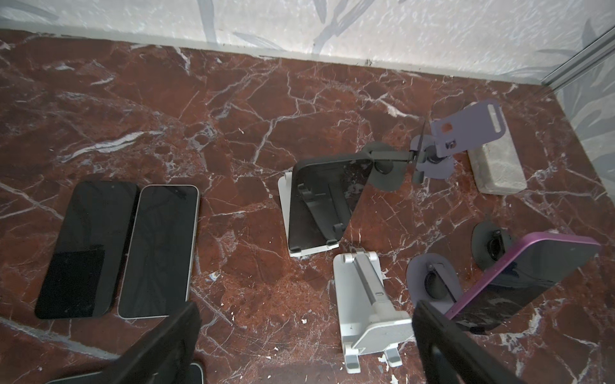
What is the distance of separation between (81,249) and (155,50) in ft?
1.01

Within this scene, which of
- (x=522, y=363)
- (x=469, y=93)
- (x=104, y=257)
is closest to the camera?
(x=104, y=257)

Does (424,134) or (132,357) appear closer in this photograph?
(132,357)

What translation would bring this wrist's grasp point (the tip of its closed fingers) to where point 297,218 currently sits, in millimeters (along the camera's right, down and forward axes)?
(-9, -24, 123)

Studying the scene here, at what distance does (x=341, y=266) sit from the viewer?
0.29 m

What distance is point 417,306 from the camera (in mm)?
92

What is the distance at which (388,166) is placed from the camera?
35.6 cm

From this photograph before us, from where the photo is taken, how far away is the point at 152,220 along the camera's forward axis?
268 mm

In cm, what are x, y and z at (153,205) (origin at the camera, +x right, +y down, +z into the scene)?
(-19.4, 1.7, 27.4)

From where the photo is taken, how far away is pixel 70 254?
0.799 ft

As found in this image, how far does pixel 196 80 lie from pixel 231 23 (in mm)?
124

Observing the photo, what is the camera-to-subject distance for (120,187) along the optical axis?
0.27 meters

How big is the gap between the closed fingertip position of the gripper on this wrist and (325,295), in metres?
0.20

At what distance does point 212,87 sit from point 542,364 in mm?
620

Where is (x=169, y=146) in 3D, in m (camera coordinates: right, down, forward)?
(-0.198, -0.060, 0.313)

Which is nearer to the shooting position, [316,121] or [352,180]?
[352,180]

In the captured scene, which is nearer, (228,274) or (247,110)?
(228,274)

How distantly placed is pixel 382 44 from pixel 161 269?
0.53 m

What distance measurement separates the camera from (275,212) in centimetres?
30.5

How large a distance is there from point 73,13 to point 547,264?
70.4 centimetres

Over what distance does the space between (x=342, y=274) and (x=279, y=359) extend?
4.65 inches

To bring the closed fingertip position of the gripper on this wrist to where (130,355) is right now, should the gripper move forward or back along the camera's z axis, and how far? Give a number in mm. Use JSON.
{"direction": "back", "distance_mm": 30}

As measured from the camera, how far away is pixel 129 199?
27.1 centimetres

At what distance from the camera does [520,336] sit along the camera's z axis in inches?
11.96

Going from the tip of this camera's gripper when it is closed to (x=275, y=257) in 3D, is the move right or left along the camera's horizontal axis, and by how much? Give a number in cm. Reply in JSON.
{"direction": "left", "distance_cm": 4.0}

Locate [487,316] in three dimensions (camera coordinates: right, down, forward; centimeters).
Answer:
(19.7, 12.8, 23.2)

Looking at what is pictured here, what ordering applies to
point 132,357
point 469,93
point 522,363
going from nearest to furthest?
1. point 132,357
2. point 522,363
3. point 469,93
